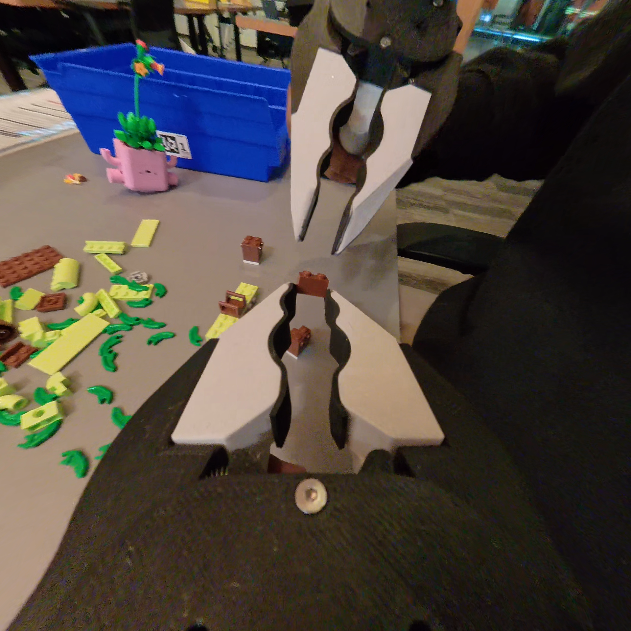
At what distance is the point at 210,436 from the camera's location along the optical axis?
64 mm

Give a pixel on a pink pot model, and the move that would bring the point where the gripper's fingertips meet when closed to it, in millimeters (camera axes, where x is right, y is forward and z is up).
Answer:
[138,163], offset (-205, 154, 161)

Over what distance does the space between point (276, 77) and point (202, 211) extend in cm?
31.2

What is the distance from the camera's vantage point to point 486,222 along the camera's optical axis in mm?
1862

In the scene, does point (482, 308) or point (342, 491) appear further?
point (482, 308)

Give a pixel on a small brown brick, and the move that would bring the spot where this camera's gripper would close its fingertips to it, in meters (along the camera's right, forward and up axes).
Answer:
(312, 285), offset (-0.002, -0.010, 0.002)

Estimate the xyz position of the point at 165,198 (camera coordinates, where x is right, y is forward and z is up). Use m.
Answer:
(-0.192, 0.338, 0.150)

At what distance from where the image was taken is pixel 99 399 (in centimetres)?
17.0

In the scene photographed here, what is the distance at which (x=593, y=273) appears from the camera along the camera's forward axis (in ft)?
0.478

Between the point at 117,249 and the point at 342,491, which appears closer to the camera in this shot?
the point at 342,491

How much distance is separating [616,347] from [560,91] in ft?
0.804

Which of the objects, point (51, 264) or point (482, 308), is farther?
point (51, 264)

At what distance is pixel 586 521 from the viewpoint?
0.106m

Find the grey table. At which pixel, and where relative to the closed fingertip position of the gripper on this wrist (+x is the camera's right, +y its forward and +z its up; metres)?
(205, 211), offset (-0.137, 0.177, 0.115)

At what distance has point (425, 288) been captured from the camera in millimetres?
1303

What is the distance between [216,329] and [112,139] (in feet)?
1.213

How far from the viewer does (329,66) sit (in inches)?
5.54

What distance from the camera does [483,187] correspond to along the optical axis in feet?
7.459

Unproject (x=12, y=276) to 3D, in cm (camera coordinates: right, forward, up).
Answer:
(-25.4, 22.3, 3.2)

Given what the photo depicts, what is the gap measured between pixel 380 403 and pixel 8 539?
0.631 feet
